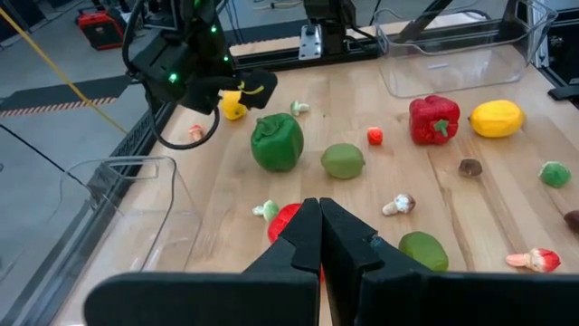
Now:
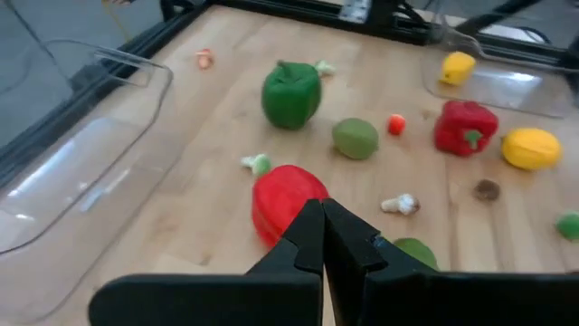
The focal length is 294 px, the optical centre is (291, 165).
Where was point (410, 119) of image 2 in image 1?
[386, 127]
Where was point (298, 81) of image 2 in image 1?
[279, 130]
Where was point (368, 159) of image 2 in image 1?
[360, 175]
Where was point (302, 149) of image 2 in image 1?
[301, 185]
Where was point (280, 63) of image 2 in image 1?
[259, 121]
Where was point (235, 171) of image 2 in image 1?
[250, 222]
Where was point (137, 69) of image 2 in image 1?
[141, 165]
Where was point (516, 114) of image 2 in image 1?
[478, 90]
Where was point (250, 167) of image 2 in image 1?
[261, 215]
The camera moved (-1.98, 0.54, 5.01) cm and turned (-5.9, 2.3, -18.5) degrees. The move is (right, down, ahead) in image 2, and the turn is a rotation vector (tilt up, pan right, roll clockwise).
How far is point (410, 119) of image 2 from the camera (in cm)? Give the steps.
In image 1: (386, 127)
Lens distortion: small
With the camera's turn undone = (386, 127) rotated by (5.9, -2.3, 18.5) degrees = (386, 127)
Parallax in x = 386 - 410 = -24 px
Pixels from centre = 386 - 291 = 95 px
Depth = (focal length * move right - pixels from centre * move ahead) / parallax = (294 * (-1.98) - 95 * 5.01) / (-24) = (-582.12 - 475.95) / (-24) = -1058.07 / (-24) = 44.1 cm
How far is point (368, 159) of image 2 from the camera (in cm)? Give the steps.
In image 1: (360, 175)
Lens distortion: small
With the camera's turn undone = (360, 175) rotated by (5.9, -2.3, 18.5) degrees = (346, 165)
Parallax in x = 346 - 368 = -22 px
Pixels from centre = 346 - 291 = 55 px
Depth = (focal length * move right - pixels from centre * move ahead) / parallax = (294 * (-1.98) - 55 * 5.01) / (-22) = (-582.12 - 275.55) / (-22) = -857.67 / (-22) = 39.0 cm
